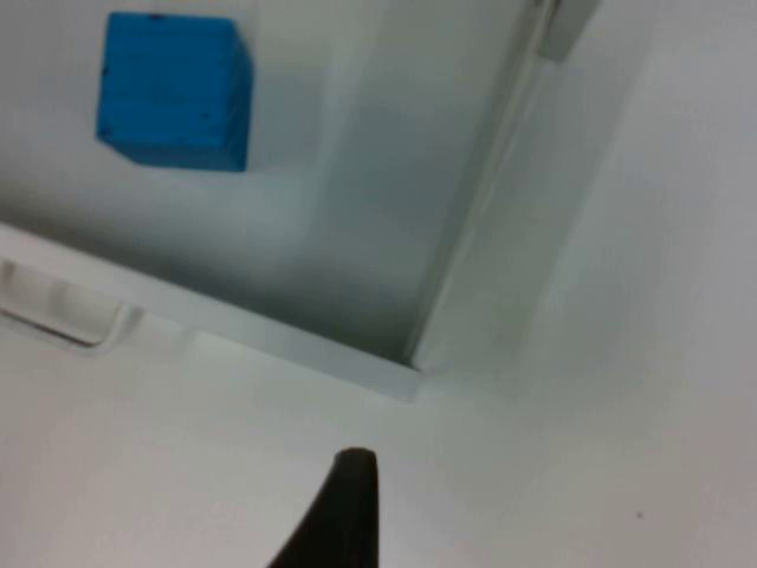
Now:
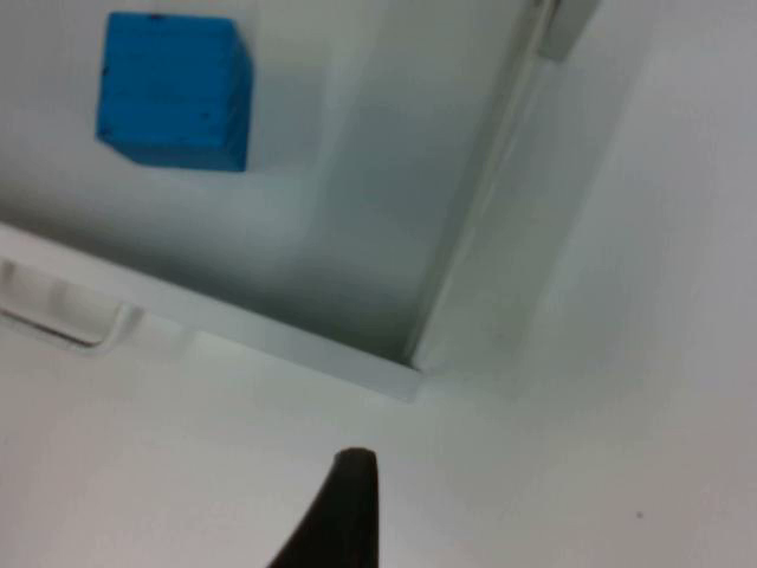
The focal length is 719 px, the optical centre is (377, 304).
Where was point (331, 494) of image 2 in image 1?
on the gripper
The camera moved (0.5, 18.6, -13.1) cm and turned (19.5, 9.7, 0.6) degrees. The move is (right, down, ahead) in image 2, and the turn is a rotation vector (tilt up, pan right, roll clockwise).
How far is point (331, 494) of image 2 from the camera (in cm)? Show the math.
Match in image 1: it moves with the camera, so can't triangulate
Depth by eye ≈ 9.6 cm
